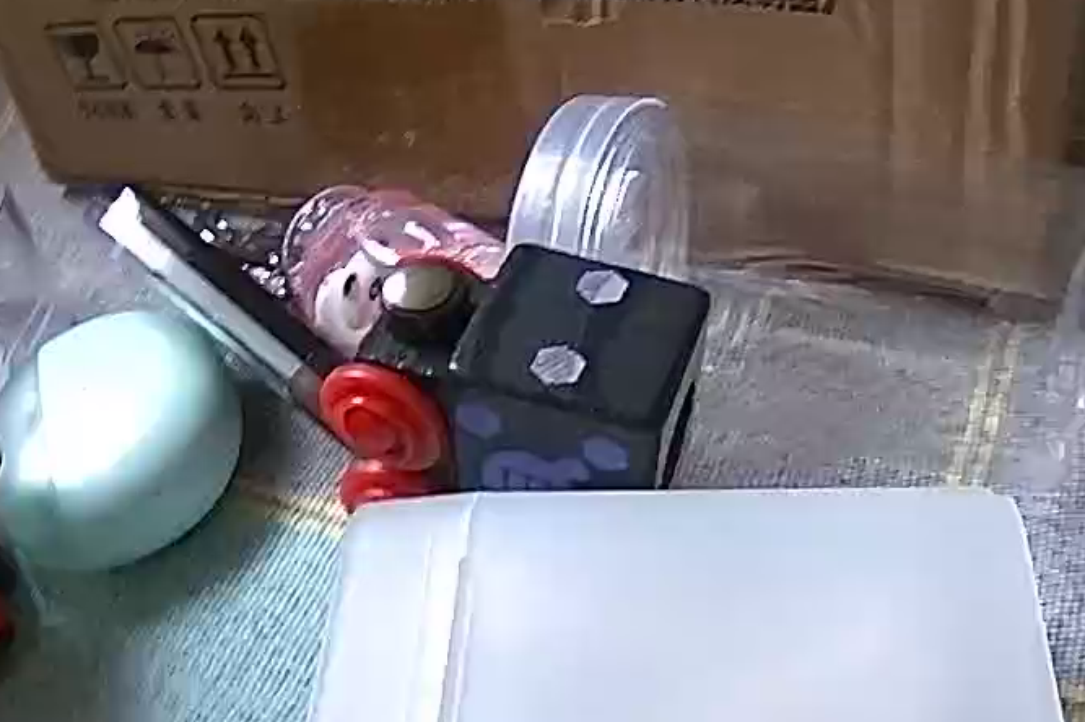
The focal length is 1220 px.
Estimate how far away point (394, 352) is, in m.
0.162
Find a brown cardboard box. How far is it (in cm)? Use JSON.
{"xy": [226, 0], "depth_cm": 22.5}
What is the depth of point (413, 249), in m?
0.208
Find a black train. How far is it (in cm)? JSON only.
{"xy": [560, 368], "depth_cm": 15.4}
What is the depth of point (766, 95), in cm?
19.8
